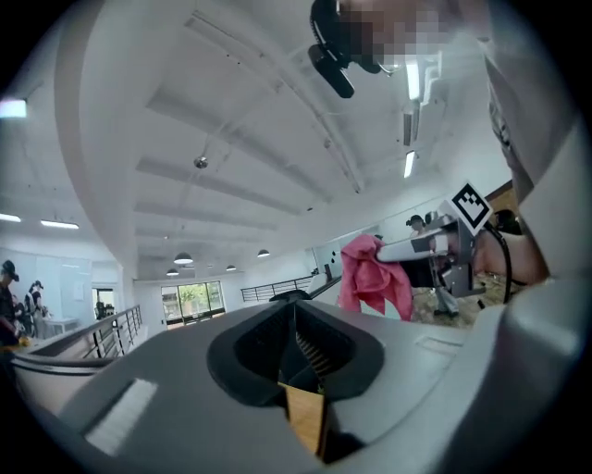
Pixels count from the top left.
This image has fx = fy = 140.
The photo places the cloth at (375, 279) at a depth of 0.19 metres.
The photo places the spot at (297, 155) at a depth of 2.91 metres.
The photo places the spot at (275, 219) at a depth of 5.83 metres.
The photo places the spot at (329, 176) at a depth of 3.88 metres.
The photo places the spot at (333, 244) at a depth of 5.75 metres.
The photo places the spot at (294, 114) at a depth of 1.89 metres.
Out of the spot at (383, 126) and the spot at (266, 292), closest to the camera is the spot at (383, 126).
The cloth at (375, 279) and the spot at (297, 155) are 3.31 metres apart.
